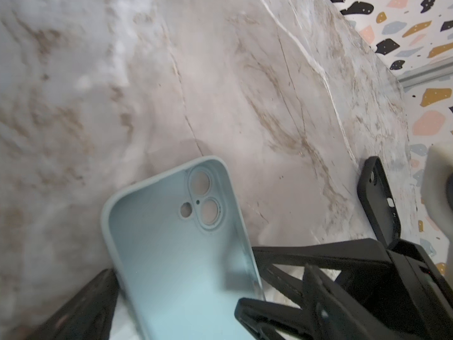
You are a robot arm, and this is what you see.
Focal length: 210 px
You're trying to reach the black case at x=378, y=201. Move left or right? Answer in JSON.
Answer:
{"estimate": "right"}
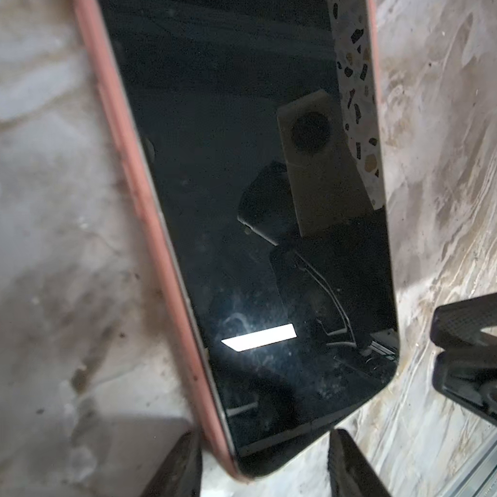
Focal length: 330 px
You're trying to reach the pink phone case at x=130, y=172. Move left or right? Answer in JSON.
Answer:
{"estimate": "left"}
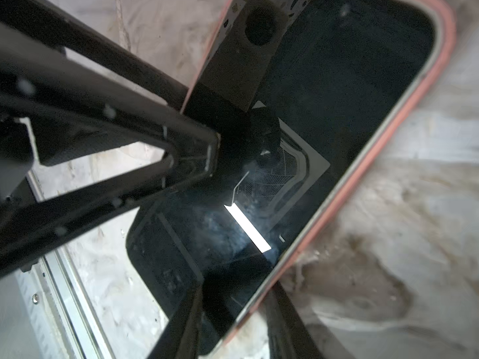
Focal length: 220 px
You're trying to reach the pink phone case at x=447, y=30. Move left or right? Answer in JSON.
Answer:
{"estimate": "right"}
